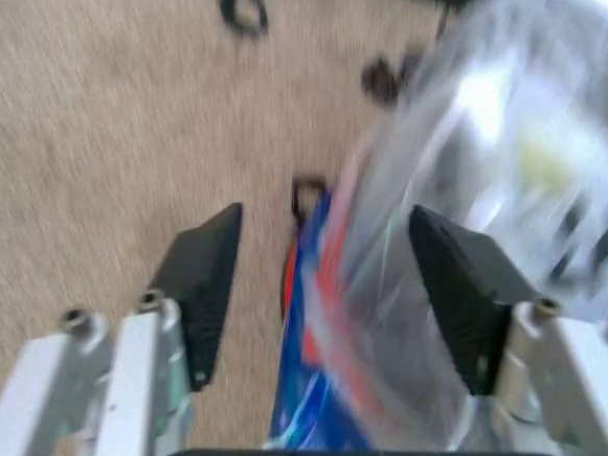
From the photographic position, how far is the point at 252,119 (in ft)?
1.29

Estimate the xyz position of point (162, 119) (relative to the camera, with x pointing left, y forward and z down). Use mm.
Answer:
(149, 353, -85)

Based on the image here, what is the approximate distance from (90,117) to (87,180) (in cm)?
4.8

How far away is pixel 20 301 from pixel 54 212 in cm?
6.2

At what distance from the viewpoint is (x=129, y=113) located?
0.34 meters

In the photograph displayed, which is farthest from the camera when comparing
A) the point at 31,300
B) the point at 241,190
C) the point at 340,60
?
the point at 340,60

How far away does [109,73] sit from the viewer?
0.34 m

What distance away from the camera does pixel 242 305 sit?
14.02 inches

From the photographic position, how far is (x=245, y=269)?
0.36 meters

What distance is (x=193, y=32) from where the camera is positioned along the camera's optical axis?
1.250 feet

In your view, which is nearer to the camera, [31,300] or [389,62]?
[31,300]

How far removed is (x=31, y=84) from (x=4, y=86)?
0.02 metres

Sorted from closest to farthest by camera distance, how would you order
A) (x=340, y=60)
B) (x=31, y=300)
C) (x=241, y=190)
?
(x=31, y=300), (x=241, y=190), (x=340, y=60)

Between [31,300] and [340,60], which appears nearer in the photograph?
[31,300]

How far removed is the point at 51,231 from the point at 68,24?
0.16 metres

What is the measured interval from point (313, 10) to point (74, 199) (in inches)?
13.06

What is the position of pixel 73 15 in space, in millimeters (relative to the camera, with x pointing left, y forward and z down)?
(233, 336, -162)

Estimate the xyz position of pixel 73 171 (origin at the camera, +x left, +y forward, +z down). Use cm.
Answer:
(21.7, 31.3, -4.0)

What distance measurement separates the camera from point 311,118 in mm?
426

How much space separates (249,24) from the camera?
41.1cm

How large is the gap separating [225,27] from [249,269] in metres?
0.22

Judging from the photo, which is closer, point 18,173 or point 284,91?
point 18,173

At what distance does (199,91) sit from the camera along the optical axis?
0.37 m
